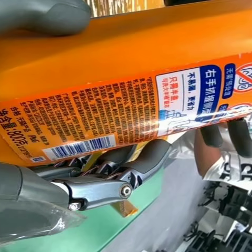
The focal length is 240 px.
Estimate depth: the bottle @ (120, 78).
A) 11 cm
B) 6 cm
C) 2 cm
D) 3 cm
A)
Estimate depth: the point at (199, 32).
A) 6 cm
B) 11 cm
B)
Estimate depth: the point at (85, 83).
A) 5 cm
B) 45 cm
C) 22 cm
D) 11 cm
D)
